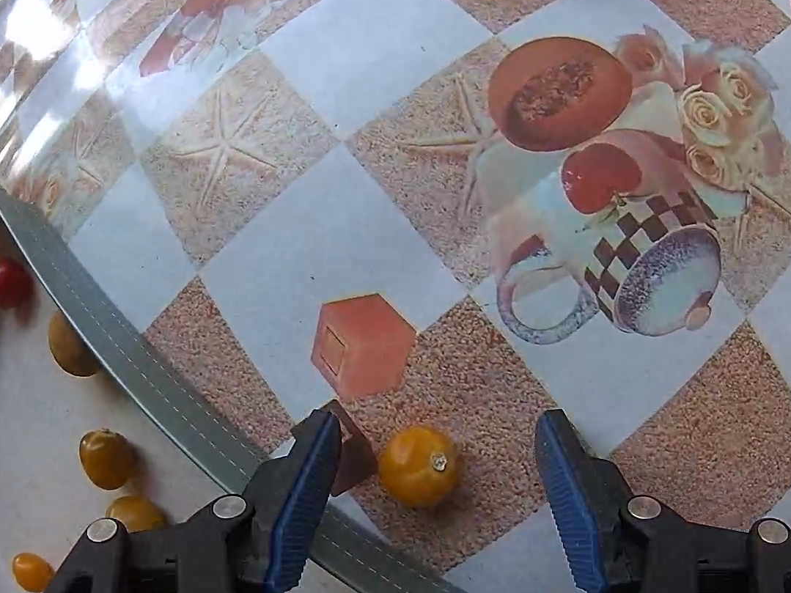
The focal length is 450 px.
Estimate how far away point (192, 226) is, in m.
0.142
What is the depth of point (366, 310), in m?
0.133
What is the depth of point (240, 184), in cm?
14.1
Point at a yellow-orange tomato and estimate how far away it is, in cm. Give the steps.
Position in the image: (419, 465)
Opposite edges: (385, 443), (455, 490)
Apparent span = √((455 - 385)² + (490 - 443)²) = 84 px
Real span ≈ 2.2 cm
Distance = focal length × real span / apparent span = 450 × 2.2 / 84 = 11.8 cm
